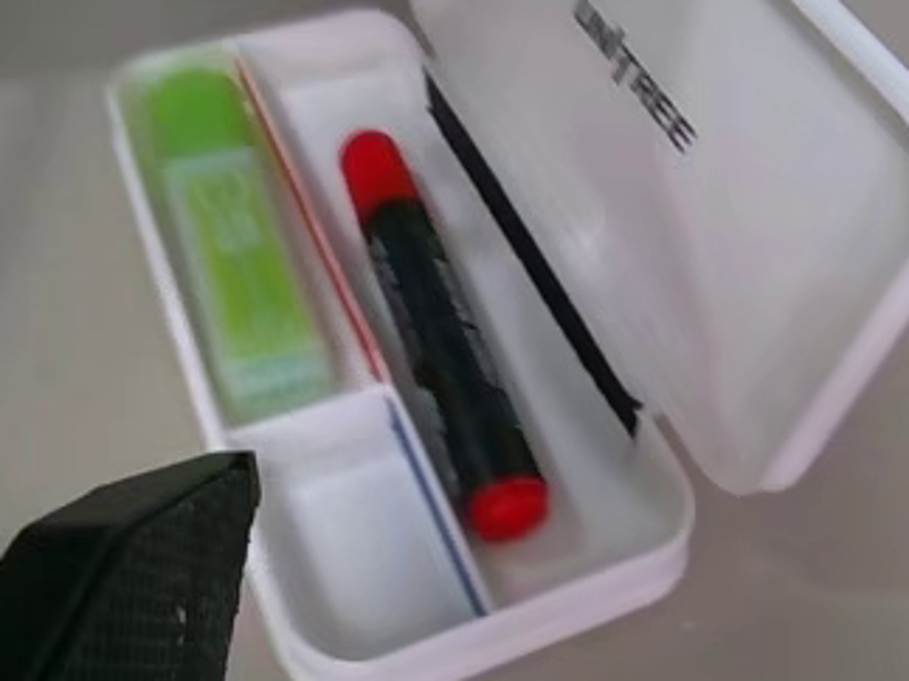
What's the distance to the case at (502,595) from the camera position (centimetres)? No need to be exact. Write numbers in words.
twenty-two centimetres
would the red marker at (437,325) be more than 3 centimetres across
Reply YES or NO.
NO
